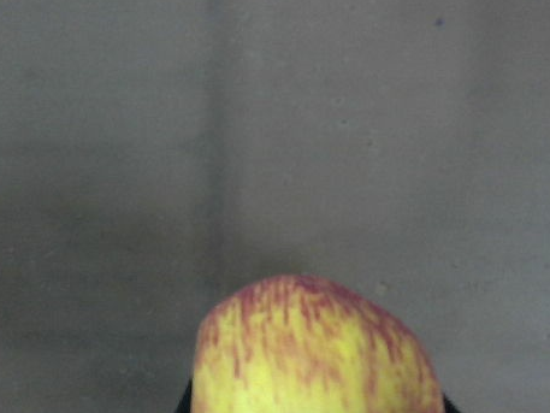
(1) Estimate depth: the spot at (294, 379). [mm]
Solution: around 104 millimeters
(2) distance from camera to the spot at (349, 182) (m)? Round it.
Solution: around 0.16 meters
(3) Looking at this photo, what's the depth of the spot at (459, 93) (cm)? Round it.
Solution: around 16 centimeters
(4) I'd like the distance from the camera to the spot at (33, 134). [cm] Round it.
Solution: around 15 centimeters
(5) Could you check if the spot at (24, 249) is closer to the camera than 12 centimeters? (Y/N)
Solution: N
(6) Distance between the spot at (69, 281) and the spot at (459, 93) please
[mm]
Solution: around 123 millimeters
